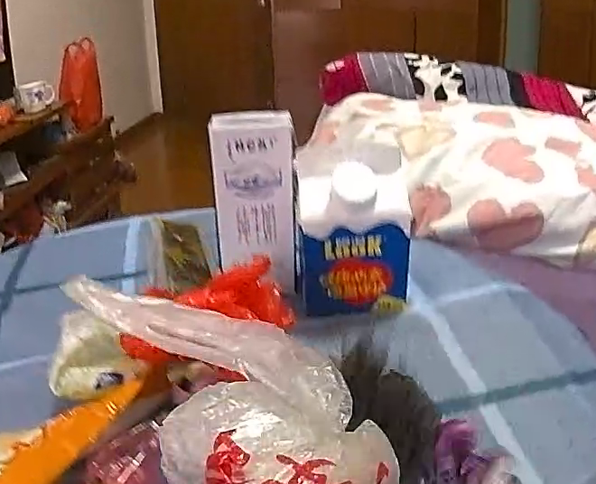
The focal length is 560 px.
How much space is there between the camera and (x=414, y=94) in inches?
64.60

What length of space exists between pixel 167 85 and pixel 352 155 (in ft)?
12.991

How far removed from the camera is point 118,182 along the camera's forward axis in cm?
241.3

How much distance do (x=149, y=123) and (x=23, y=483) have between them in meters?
3.985

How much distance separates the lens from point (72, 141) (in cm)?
192.9

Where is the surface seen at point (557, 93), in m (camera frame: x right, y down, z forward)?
(0.823, -0.519, 1.627)

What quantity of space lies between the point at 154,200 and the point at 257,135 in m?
2.280

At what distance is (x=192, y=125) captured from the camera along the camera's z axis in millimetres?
3944

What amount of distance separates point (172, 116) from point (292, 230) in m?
3.942

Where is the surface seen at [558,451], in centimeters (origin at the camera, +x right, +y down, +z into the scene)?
(13.6, 10.1, 25.0)

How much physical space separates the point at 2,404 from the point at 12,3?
8.112 ft

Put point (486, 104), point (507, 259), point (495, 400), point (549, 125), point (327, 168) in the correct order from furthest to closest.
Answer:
point (486, 104) → point (549, 125) → point (507, 259) → point (327, 168) → point (495, 400)

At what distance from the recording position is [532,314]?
14.45 inches

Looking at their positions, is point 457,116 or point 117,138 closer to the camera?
point 457,116

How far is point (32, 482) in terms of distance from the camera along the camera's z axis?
0.611 feet

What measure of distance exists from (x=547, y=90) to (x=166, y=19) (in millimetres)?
3000

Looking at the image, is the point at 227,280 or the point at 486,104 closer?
the point at 227,280

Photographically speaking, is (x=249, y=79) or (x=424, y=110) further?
(x=249, y=79)

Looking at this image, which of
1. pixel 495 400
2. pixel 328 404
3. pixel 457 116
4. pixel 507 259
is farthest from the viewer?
pixel 457 116

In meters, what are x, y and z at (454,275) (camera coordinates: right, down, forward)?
(0.120, 0.023, 0.420)

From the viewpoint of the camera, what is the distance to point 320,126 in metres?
1.526

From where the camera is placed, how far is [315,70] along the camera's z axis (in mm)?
3344

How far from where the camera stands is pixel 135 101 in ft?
12.275
